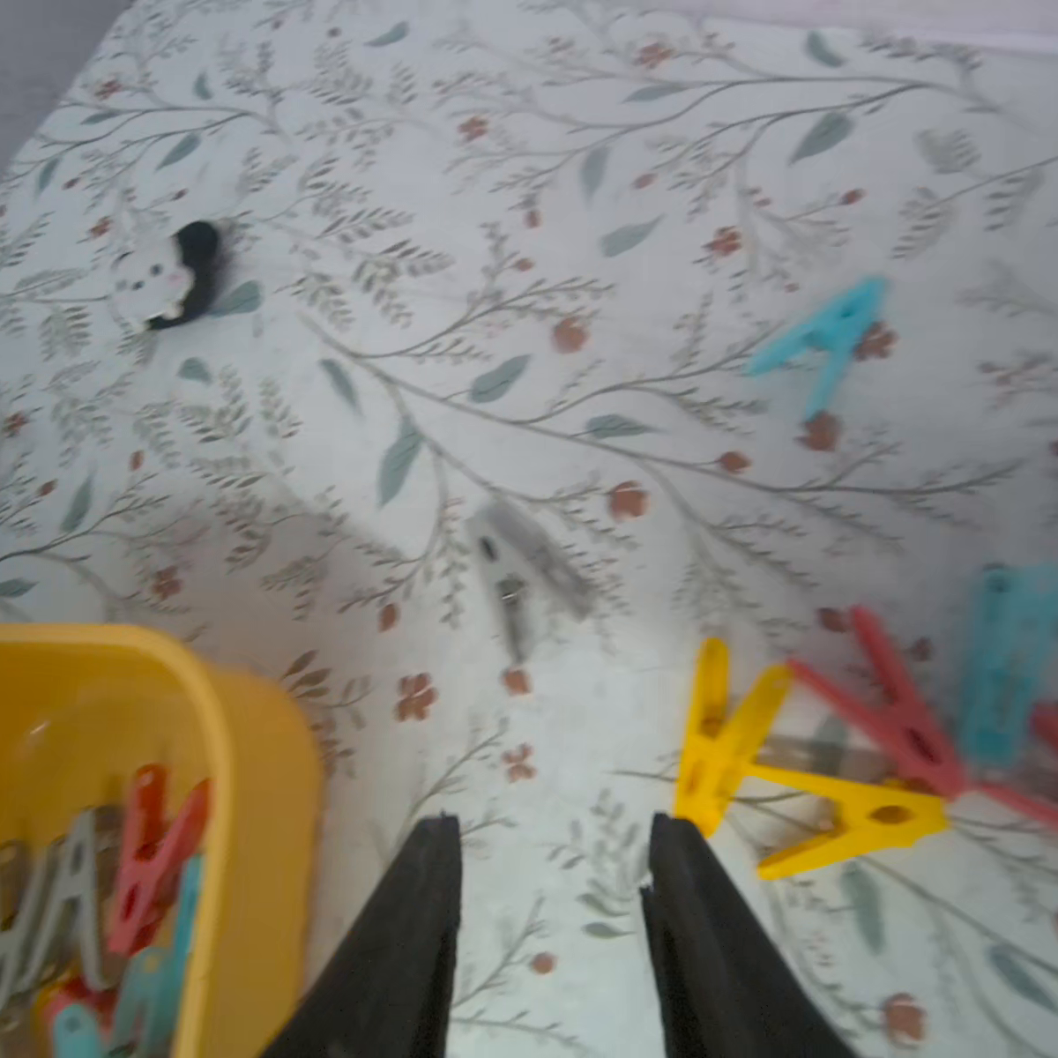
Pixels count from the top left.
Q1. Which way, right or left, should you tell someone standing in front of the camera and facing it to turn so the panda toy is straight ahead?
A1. Right.

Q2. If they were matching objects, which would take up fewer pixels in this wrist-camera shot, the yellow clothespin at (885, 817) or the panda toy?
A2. The panda toy.

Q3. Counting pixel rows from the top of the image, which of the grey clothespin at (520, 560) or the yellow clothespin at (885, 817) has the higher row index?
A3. The yellow clothespin.

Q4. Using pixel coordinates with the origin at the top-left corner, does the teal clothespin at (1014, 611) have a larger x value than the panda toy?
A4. Yes.

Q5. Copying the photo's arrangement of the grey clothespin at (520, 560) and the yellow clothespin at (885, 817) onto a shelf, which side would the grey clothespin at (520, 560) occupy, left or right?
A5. Left.

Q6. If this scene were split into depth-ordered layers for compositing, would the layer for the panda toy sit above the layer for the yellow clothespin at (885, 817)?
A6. No.

